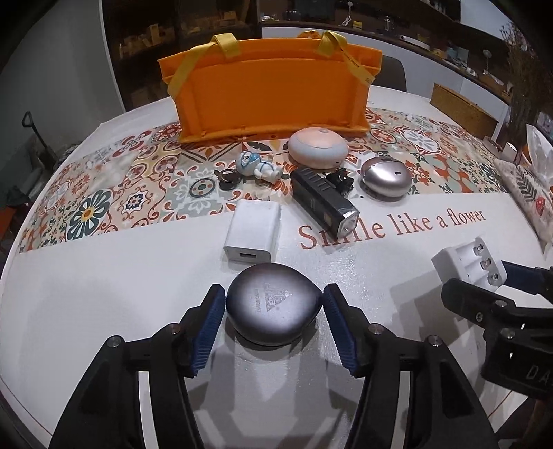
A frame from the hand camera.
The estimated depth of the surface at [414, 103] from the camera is 48.0 cm.
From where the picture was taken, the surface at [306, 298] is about 11.9 cm away.
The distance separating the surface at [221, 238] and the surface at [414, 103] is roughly 72.8 cm.
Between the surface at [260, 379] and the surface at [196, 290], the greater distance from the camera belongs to the surface at [196, 290].
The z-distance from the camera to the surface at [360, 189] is 21.3 cm.
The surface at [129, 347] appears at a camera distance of 6.5 cm.
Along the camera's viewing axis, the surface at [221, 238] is 18.1 cm out.
